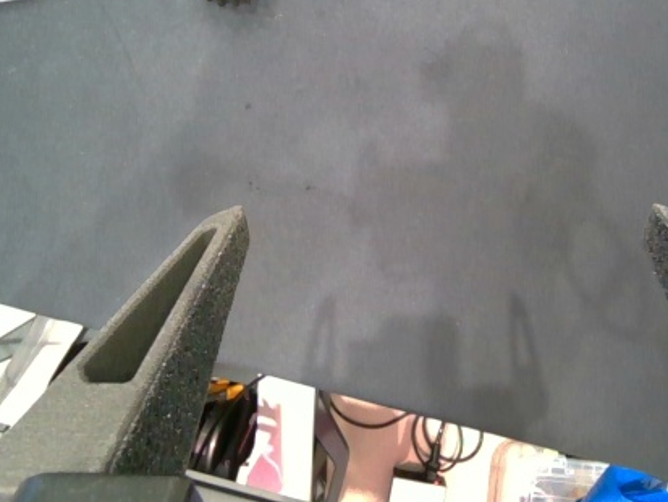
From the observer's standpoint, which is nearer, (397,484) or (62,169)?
(62,169)

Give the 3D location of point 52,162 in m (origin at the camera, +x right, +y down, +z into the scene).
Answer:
(-0.158, -0.050, 0.318)

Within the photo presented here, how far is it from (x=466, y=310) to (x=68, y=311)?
0.219 meters

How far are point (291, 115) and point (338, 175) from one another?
44 mm

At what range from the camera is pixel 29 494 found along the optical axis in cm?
6.7

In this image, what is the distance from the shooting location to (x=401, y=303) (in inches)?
11.16

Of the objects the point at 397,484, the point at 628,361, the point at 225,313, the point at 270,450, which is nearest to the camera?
the point at 225,313

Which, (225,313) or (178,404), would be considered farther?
(225,313)

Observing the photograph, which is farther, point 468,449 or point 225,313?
point 468,449

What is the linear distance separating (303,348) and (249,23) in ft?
0.618

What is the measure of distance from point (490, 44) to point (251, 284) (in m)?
0.191

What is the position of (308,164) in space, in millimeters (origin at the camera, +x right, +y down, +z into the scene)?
(-13, -48, 298)

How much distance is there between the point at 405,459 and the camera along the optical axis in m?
1.021

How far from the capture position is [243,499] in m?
0.317

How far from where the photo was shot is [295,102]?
0.990ft

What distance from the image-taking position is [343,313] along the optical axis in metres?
0.287

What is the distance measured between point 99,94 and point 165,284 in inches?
10.13

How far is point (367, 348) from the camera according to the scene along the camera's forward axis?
28.4 cm

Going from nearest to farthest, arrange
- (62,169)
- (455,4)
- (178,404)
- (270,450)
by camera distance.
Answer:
(178,404), (455,4), (62,169), (270,450)

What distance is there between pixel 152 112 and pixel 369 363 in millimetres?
187

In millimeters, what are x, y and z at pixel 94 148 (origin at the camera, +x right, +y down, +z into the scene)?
(-134, -58, 315)

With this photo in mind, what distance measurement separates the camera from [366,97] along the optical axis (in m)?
0.297

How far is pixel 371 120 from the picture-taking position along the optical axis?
295 millimetres
